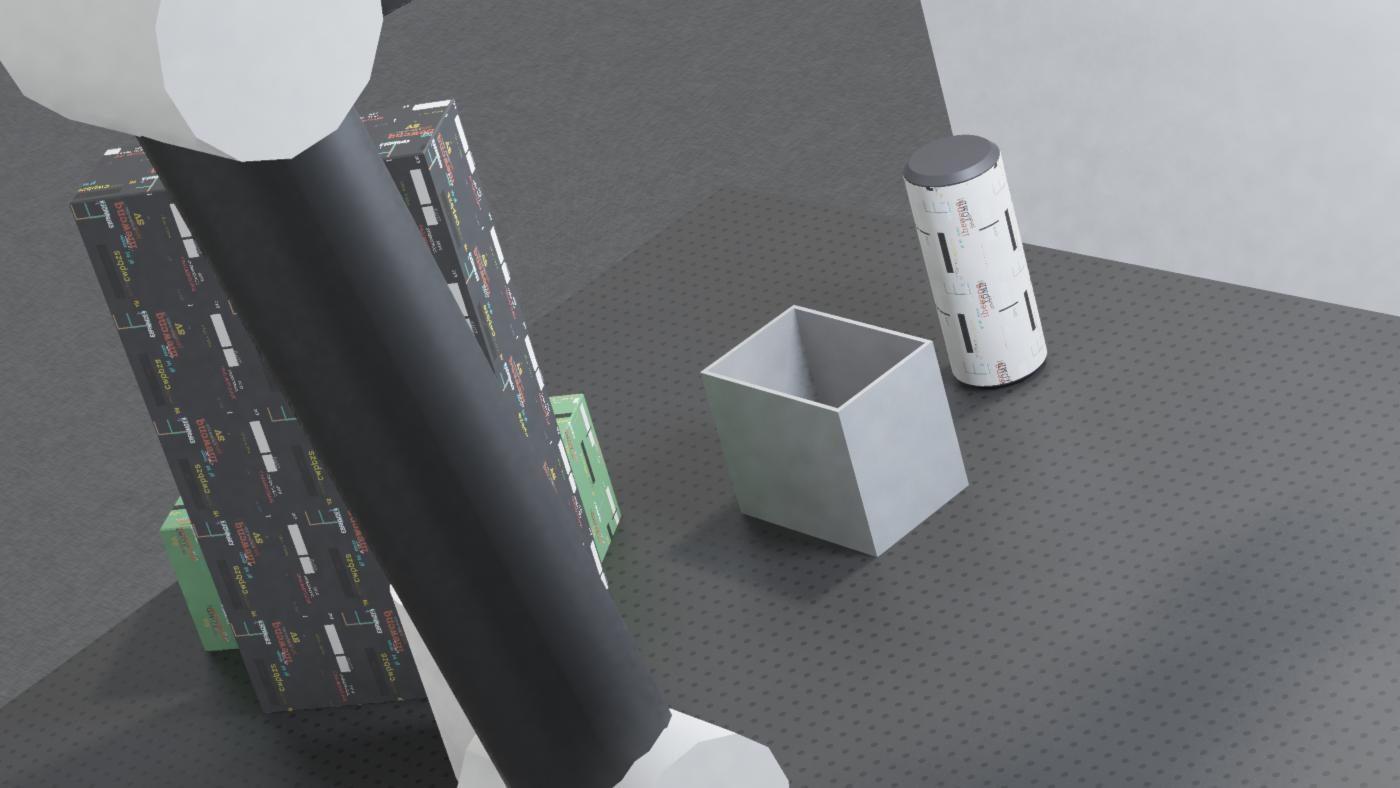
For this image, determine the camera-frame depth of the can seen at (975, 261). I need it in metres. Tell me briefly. Roughly 1.88 metres.
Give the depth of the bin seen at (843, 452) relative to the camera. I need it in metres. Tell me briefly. Looks like 1.78 metres.
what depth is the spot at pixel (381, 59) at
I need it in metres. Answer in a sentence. That's 5.06 metres.
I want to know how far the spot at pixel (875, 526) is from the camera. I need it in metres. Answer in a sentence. The depth is 1.81 metres.
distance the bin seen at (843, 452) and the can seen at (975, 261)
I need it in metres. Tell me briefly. Roughly 0.16 metres in a straight line.
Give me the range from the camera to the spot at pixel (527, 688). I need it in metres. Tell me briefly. Roughly 1.39 metres.
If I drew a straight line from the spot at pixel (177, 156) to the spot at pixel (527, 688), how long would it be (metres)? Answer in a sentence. I'd say 0.27 metres.
